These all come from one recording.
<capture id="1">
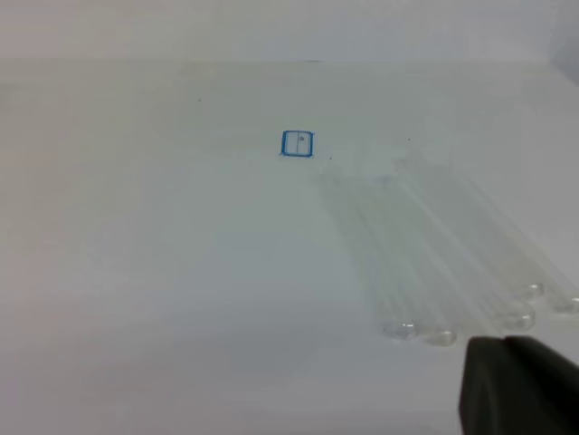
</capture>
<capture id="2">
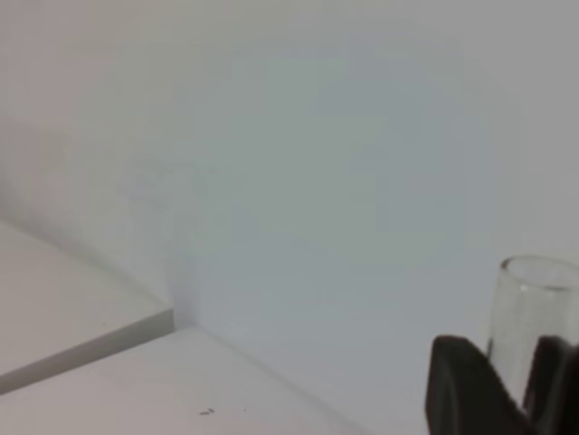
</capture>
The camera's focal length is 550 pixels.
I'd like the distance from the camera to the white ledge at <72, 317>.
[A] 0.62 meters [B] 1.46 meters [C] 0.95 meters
A

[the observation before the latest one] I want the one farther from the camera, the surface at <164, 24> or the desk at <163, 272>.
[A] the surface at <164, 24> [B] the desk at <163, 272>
A

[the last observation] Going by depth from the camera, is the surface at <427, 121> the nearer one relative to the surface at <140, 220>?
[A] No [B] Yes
B

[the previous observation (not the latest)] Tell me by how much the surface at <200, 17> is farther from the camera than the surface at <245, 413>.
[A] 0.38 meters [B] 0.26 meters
B

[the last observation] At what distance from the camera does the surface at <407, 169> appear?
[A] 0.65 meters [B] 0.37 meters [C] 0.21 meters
B

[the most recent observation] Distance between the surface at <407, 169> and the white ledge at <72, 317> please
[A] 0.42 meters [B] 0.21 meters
A

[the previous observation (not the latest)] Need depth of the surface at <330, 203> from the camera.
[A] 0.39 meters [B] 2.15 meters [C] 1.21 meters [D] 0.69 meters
A

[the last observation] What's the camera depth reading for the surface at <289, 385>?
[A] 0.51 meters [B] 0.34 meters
A

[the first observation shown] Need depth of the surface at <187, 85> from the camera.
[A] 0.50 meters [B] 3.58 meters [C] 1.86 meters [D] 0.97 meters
A

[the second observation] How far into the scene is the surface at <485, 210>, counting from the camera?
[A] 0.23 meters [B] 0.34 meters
B

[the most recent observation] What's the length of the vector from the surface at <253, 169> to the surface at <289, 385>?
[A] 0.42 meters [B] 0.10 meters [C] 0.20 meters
C

